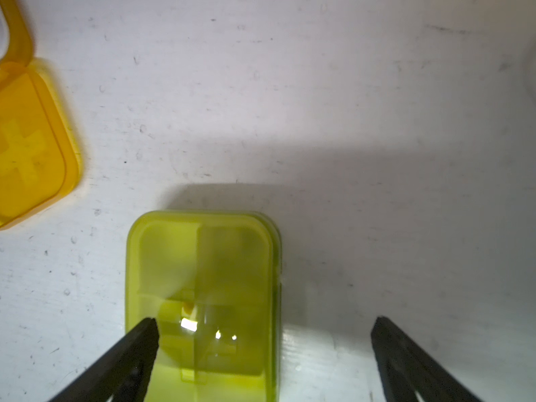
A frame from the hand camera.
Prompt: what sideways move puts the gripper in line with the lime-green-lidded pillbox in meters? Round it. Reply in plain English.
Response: The sideways correction needed to align the end effector with the lime-green-lidded pillbox is 0.03 m left.

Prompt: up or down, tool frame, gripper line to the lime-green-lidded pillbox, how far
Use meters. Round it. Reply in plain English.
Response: In the wrist view, the vertical jog that puts the tool tip in line with the lime-green-lidded pillbox is 0.02 m up.

